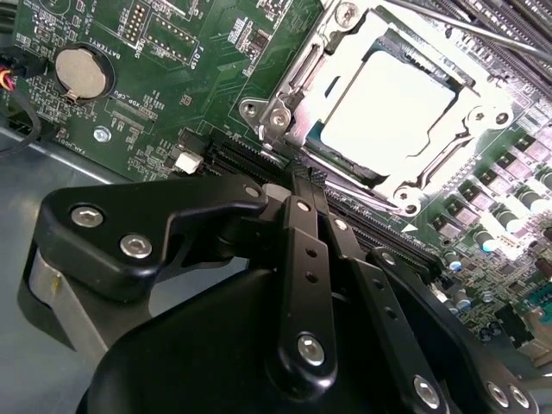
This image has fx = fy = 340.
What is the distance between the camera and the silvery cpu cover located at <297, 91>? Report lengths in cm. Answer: 13.9 centimetres
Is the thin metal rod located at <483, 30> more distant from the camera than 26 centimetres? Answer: nope
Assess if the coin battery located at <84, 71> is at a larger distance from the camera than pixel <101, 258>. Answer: yep
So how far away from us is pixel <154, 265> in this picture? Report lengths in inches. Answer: 2.7 inches
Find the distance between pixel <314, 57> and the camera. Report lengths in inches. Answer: 5.2 inches
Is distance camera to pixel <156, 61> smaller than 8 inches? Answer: yep
